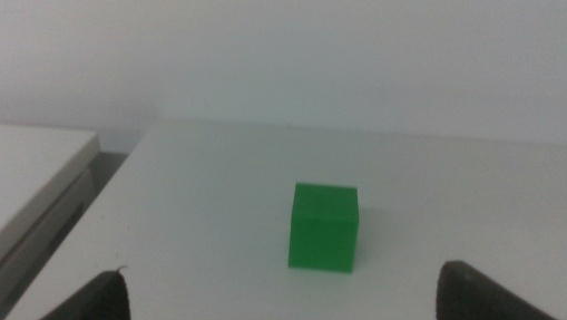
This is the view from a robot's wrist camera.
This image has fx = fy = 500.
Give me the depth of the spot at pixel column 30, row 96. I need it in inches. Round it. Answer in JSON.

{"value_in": 26}

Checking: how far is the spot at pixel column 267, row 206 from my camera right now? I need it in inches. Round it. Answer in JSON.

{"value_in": 19}

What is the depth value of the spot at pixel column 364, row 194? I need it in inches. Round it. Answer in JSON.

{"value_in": 20}

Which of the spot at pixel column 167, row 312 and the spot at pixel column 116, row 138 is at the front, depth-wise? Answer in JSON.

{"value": "spot at pixel column 167, row 312"}

